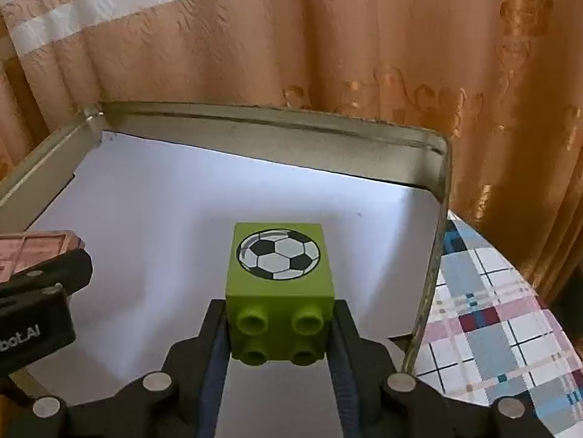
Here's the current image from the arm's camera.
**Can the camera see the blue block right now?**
no

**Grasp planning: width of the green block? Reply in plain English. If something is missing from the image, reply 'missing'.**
Edge to edge, the green block spans 30 millimetres.

